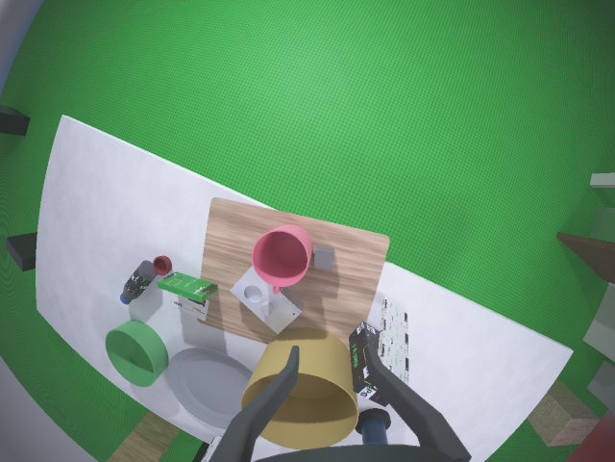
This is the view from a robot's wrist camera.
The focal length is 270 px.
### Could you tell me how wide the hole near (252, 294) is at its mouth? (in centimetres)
3 cm

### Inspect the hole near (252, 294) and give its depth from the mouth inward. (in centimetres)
1 cm

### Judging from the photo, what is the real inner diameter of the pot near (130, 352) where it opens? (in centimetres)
16 cm

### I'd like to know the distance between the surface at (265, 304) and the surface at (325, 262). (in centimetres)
13 cm

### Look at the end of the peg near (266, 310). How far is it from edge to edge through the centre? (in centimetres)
2 cm

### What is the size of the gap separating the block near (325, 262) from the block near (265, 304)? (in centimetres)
7 cm

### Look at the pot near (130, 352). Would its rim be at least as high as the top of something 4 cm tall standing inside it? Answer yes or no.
yes

